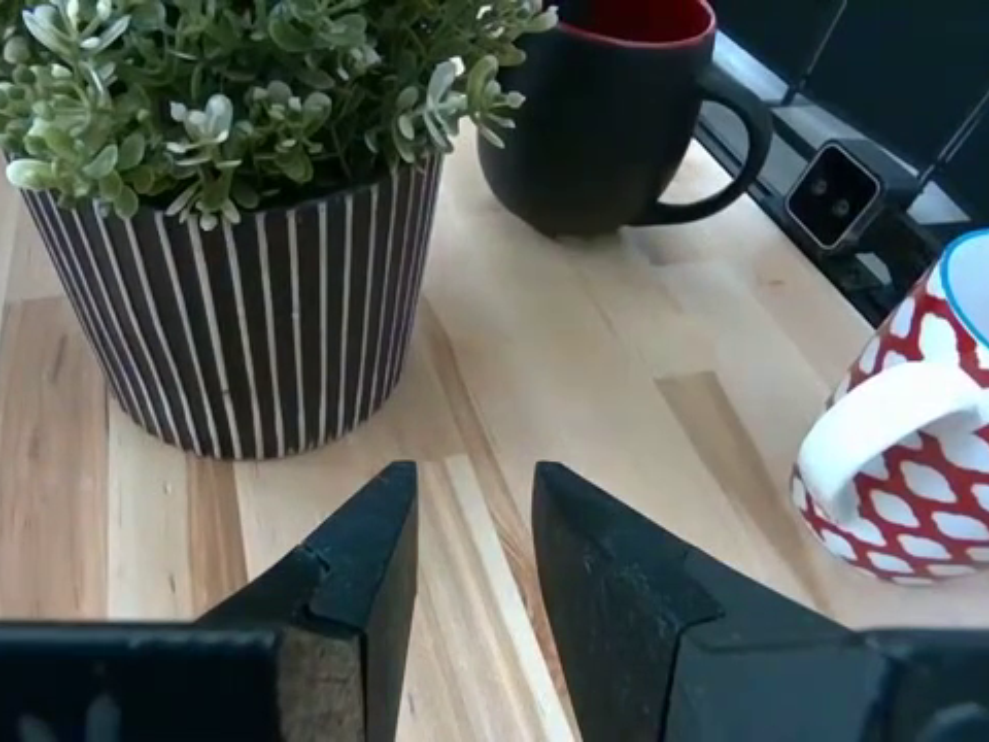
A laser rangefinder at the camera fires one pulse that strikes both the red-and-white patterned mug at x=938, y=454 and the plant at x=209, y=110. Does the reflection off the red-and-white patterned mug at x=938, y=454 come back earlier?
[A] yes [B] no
[B]
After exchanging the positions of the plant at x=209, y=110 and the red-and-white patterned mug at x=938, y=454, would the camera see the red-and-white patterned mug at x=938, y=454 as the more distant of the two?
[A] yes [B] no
[B]
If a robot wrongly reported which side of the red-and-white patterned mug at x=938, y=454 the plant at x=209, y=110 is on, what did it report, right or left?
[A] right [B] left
[A]
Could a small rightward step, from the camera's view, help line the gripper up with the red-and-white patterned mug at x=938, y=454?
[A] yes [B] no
[A]
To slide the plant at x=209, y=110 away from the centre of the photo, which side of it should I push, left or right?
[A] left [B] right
[B]
